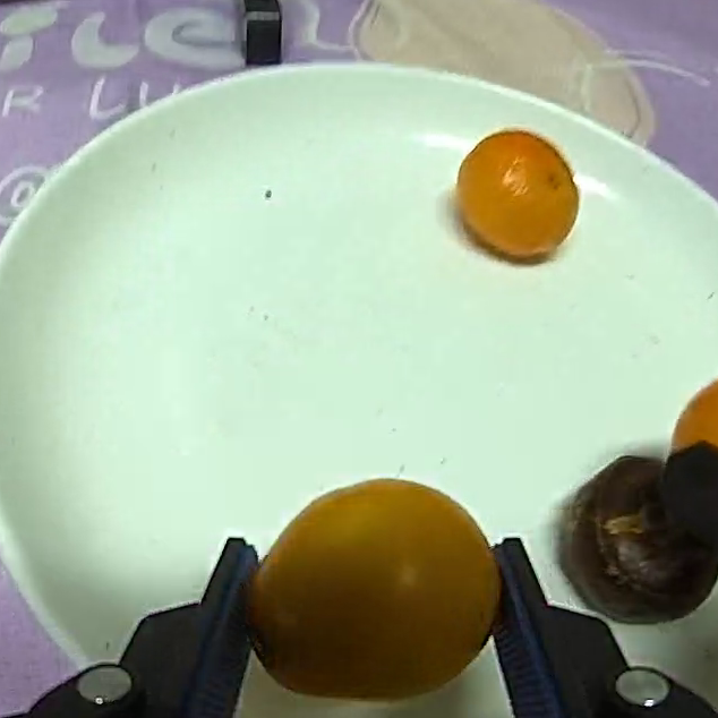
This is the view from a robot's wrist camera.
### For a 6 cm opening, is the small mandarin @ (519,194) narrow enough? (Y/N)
Y

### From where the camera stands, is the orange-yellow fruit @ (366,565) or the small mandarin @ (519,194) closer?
The orange-yellow fruit sits closer.

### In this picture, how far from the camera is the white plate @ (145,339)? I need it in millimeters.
Roughly 187 mm.

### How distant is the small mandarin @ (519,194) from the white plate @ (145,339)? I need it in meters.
Around 0.123 m, point to point.

